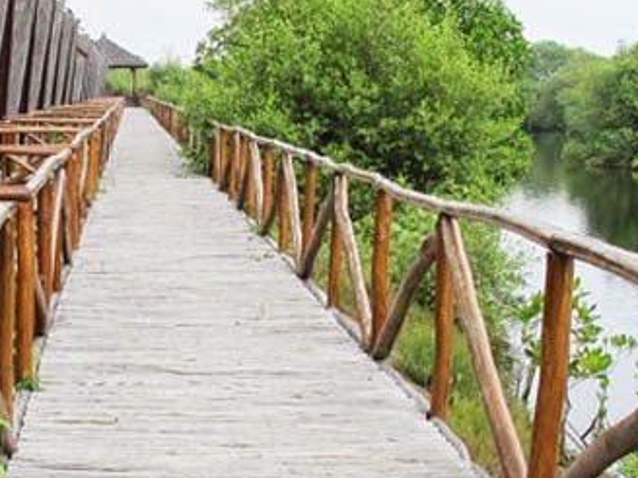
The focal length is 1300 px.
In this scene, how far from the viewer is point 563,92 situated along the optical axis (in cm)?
7450

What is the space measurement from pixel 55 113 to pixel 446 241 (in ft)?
59.6

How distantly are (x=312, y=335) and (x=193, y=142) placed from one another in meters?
15.1

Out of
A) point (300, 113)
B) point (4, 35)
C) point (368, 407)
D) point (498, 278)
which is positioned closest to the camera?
point (368, 407)

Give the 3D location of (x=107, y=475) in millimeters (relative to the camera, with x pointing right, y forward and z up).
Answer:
(-707, 4338, -794)

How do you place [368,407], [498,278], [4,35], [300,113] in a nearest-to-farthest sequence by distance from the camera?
[368,407], [498,278], [300,113], [4,35]

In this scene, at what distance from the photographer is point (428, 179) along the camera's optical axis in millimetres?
16084

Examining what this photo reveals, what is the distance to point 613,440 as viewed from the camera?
3.42m

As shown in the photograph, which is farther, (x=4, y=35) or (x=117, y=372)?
(x=4, y=35)

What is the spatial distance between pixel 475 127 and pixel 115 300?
8616mm

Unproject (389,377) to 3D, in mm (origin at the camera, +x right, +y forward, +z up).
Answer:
(307, 6001, -624)

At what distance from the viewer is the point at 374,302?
22.2ft

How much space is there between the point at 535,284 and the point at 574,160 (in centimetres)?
3973

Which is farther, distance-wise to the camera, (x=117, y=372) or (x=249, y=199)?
(x=249, y=199)

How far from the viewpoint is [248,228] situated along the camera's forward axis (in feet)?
40.3

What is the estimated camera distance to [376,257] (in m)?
6.89

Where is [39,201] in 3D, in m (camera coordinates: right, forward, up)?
(-1.50, 6.91, 0.20)

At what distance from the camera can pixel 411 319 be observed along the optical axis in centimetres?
1249

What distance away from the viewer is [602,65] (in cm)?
5913

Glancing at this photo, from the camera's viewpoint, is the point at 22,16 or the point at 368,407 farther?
the point at 22,16

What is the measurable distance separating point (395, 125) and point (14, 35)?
10.1 metres

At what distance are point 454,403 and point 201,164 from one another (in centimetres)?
1218

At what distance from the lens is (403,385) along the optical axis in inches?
231
